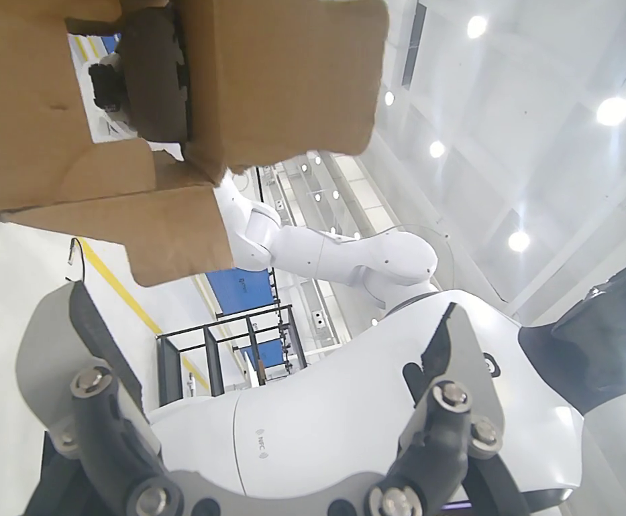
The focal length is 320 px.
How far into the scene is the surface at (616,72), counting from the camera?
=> about 288cm
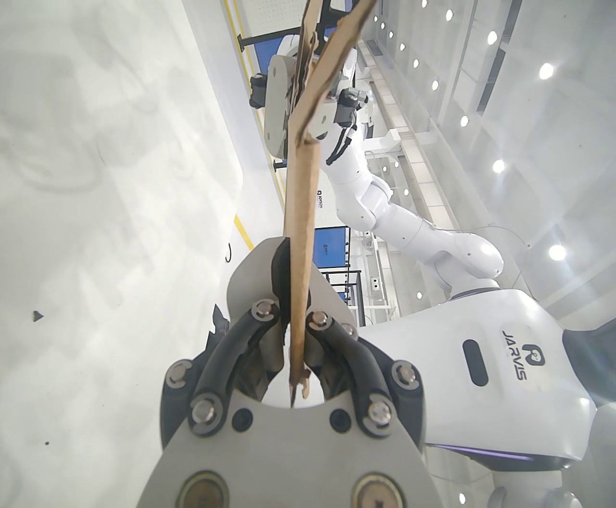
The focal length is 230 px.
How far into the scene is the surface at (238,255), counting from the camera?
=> about 202cm
